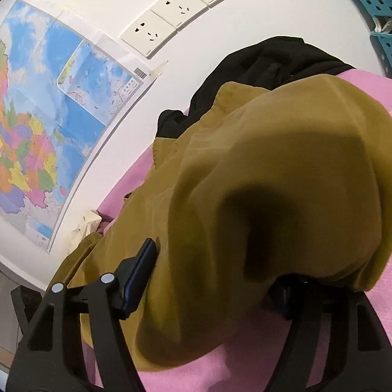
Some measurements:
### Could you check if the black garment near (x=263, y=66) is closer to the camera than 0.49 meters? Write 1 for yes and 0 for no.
1

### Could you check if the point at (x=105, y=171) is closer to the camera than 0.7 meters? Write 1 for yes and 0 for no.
1

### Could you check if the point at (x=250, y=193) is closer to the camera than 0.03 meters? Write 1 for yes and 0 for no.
0

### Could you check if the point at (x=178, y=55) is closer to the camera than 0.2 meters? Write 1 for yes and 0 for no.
0

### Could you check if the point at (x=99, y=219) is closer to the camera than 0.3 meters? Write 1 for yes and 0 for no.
0

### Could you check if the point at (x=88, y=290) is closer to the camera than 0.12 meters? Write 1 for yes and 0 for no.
1

